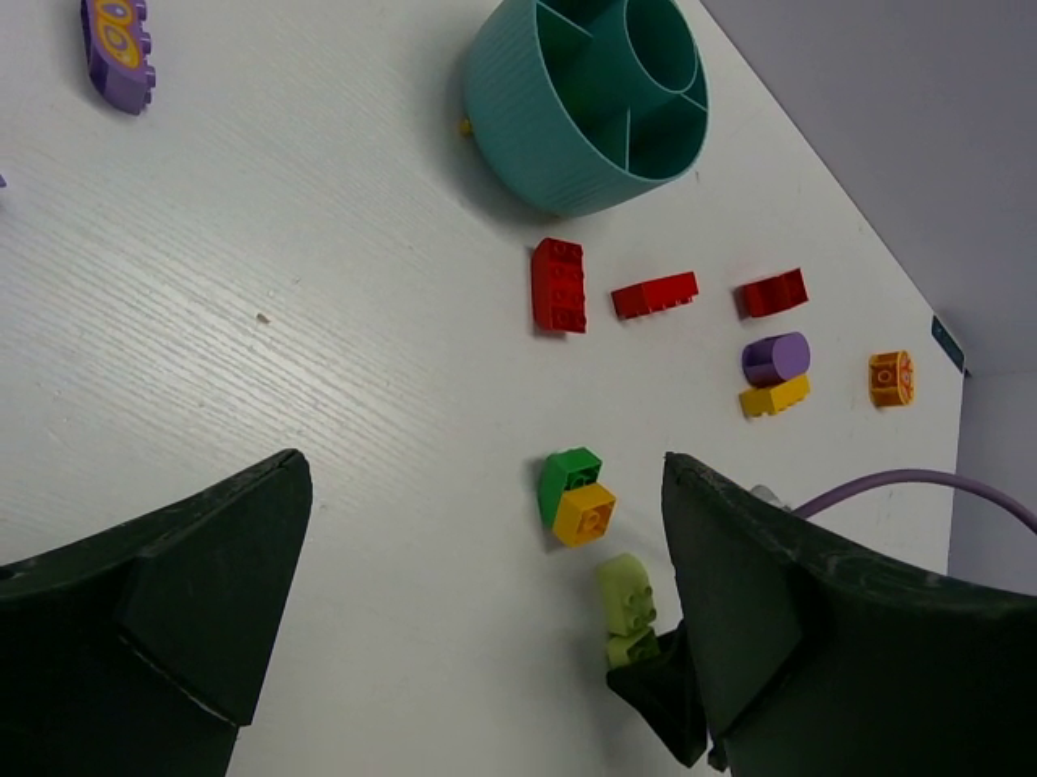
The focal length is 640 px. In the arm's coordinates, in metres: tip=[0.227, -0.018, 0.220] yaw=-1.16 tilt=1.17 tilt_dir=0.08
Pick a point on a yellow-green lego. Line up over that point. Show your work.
Yellow-green lego: at (624, 583)
Going straight down, the gripper lands at: (236, 485)
Error right in the picture ≈ 0.253 m
Error up in the picture ≈ -0.062 m
Picture right, in the arm's axes = (cos(yaw), sin(yaw)) = (cos(-1.16), sin(-1.16)) = (0.399, -0.917)
Picture up, in the arm's axes = (-sin(yaw), cos(yaw)) = (0.917, 0.399)
Move = error right · picture right + error up · picture up = 0.253 · (0.399, -0.917) + (-0.062) · (0.917, 0.399) = (0.044, -0.257) m
Goal = tip + move = (0.227, -0.018) + (0.044, -0.257) = (0.271, -0.275) m
Distance to move = √(0.044² + (-0.257)²) = 0.261 m
Already lined up (within 0.02 m)? 0.261 ≥ 0.02, so no
